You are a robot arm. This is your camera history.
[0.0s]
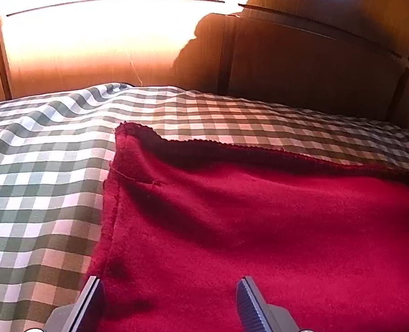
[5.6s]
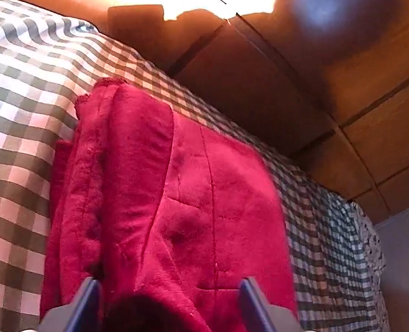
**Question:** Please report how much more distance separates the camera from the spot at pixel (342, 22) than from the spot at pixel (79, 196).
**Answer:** Close to 265 millimeters.

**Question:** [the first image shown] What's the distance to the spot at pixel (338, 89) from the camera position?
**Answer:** Close to 488 millimeters.

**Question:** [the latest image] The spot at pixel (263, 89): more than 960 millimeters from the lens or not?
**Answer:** No.

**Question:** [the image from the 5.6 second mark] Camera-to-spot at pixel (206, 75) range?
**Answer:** The spot at pixel (206, 75) sits about 503 millimeters away.

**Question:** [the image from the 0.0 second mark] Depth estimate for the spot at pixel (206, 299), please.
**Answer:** Roughly 130 millimeters.

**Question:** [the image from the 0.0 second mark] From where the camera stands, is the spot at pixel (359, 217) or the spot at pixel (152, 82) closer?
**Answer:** The spot at pixel (359, 217), by the look of it.

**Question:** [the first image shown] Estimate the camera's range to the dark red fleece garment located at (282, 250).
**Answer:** About 160 millimeters from the camera.

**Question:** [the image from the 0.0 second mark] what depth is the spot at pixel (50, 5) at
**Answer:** Close to 355 millimeters.

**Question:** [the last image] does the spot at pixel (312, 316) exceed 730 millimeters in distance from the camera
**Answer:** No.

